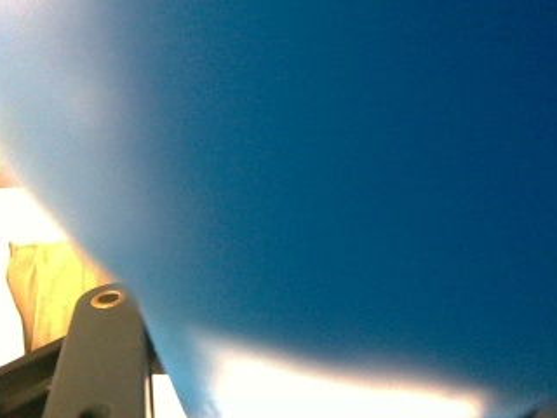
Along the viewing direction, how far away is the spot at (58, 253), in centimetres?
41.0

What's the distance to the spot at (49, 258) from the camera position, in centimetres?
40.1

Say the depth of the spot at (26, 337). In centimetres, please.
36.0

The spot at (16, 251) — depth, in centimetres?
40.6

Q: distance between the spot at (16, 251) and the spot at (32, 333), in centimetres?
9.9

